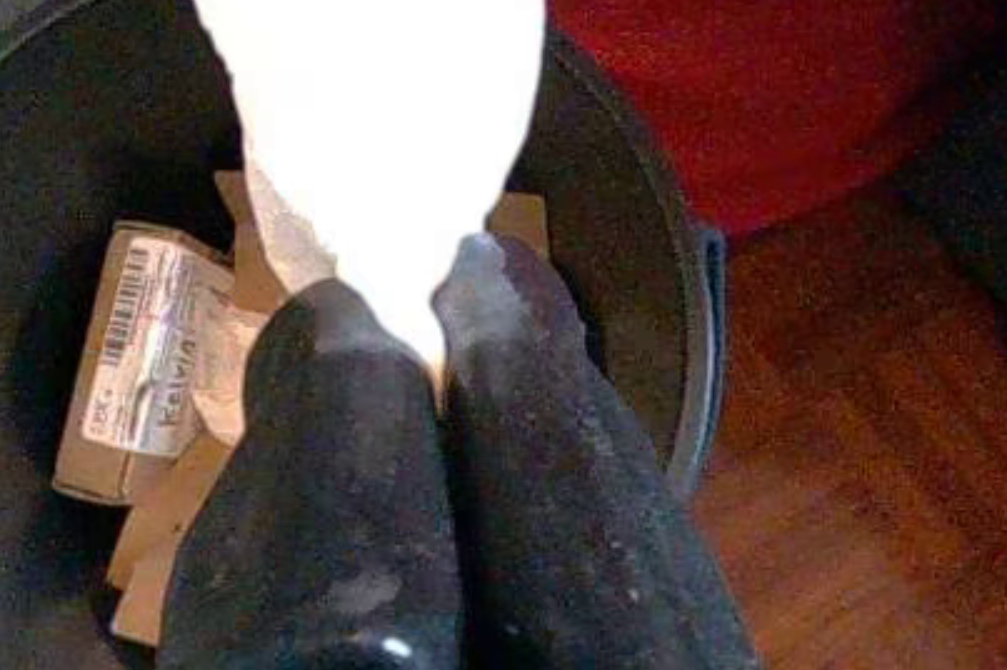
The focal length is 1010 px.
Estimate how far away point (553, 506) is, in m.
0.06
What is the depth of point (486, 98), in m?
0.09
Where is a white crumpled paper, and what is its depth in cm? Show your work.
Pixel: (376, 28)
Edge pixels: (212, 39), (535, 88)
Size in pixels = sqrt((535 - 212)^2 + (88 - 39)^2) = 327 px
Physical size ≈ 3.1 cm
Depth = focal length * physical size / size in pixels = 1010 * 3.1 / 327 = 9.6 cm
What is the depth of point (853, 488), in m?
0.59
